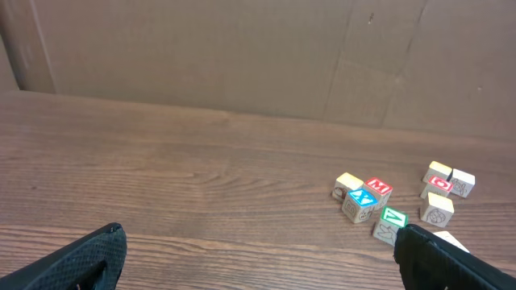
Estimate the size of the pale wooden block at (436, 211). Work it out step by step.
True size ≈ 3.9 cm
Edge pixels: (432, 223), (442, 197)
Apparent size = sqrt((442 - 432)^2 + (223 - 197)^2) = 28 px
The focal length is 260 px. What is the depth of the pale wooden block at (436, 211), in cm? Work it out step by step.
Depth = focal length * true size / apparent size = 260 * 3.9 / 28 = 36.2 cm
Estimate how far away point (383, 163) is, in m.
0.483
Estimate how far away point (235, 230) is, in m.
0.308
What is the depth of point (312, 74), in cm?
58.0
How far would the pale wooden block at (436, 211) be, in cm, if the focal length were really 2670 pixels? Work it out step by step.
Depth = focal length * true size / apparent size = 2670 * 3.9 / 28 = 371.9 cm
